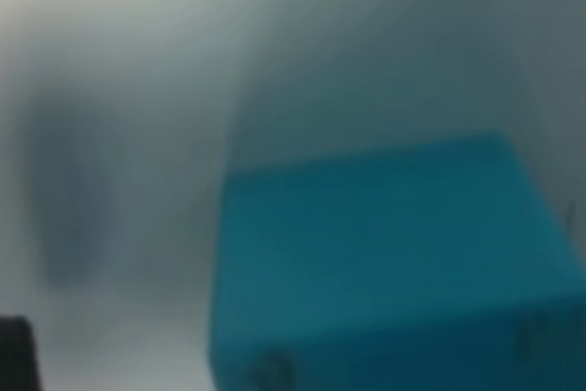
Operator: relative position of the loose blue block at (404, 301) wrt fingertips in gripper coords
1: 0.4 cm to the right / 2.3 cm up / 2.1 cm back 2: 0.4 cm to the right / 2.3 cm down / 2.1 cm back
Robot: 1
